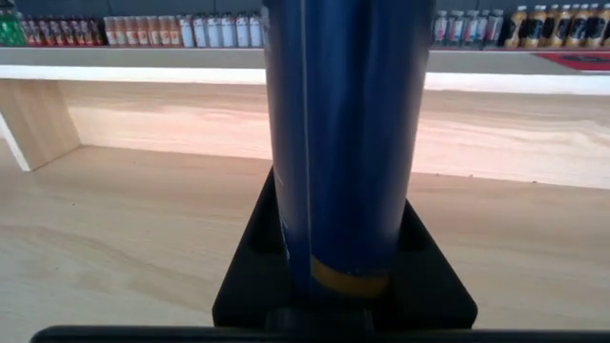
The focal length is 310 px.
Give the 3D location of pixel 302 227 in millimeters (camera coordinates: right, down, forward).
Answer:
(0, 11, 63)

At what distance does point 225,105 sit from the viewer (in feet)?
1.550

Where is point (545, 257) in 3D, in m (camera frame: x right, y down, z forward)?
(0.259, 0.092, 0.334)

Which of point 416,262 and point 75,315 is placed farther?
point 75,315

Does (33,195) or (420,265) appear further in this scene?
(33,195)

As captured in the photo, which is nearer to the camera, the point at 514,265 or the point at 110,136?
the point at 514,265

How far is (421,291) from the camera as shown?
0.069 m

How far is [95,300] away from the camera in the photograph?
11.76 inches

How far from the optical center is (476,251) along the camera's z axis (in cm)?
34.3

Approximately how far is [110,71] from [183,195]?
0.183m

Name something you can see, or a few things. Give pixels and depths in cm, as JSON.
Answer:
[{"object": "tube", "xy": [339, 143], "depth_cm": 5.1}]

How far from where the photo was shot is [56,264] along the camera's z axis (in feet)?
1.117

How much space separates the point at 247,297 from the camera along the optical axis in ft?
0.219

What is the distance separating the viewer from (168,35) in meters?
1.844

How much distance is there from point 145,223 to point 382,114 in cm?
41.0

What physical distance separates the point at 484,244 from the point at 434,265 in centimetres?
33.0

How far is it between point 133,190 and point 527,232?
0.523m

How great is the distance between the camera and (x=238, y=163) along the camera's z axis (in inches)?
19.81
